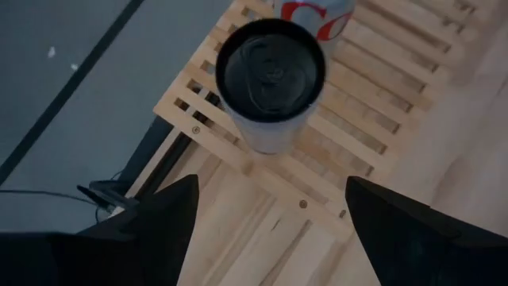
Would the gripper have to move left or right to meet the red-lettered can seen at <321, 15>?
Should be right.
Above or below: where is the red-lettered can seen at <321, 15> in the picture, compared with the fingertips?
In the picture, the red-lettered can seen at <321, 15> is above the fingertips.
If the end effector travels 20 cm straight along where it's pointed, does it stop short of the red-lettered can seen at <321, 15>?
No
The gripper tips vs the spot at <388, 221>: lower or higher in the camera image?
In the camera image, the gripper tips appear higher than the spot at <388, 221>.
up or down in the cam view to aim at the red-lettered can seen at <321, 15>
Up, toward the red-lettered can seen at <321, 15>.
